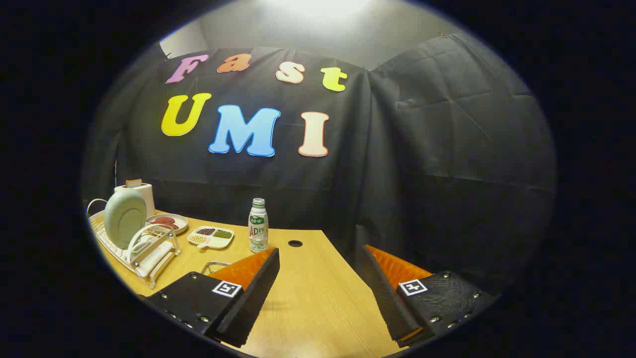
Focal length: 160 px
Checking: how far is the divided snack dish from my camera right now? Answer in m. 0.440
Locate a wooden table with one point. x=308, y=294
